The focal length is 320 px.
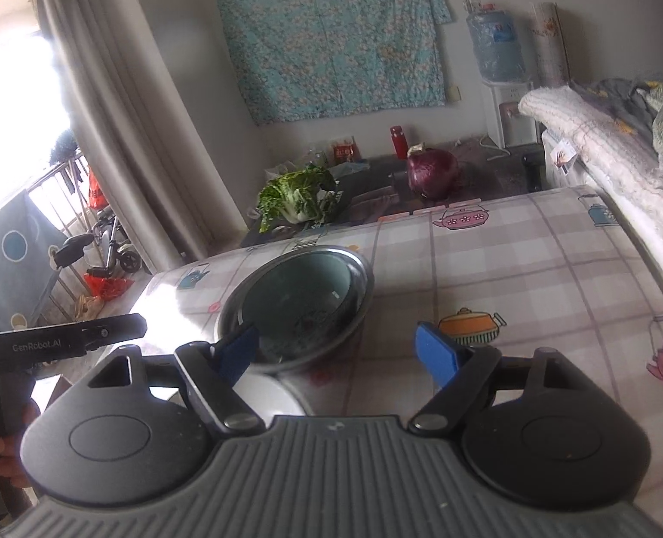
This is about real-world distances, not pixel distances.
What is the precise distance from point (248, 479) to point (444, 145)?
2.071 m

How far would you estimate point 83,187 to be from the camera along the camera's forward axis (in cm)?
195.7

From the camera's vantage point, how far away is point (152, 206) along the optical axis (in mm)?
1467

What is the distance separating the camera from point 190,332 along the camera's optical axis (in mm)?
406

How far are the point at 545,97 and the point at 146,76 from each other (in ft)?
5.695

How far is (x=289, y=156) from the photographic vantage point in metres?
2.059

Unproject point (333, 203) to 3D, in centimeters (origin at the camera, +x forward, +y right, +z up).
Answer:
(60.5, 0.4, 12.6)

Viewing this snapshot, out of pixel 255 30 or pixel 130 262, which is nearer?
pixel 255 30

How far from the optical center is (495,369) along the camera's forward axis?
77 mm

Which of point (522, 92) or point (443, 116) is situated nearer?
point (522, 92)

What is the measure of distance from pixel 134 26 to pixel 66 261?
1.428 m

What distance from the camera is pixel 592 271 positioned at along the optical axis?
239 mm

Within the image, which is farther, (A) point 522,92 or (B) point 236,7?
(B) point 236,7

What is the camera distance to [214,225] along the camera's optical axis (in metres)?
1.808

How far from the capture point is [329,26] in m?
1.451

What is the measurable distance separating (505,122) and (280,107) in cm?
134.1

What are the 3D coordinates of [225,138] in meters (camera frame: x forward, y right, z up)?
(1.659, -0.612, 0.738)
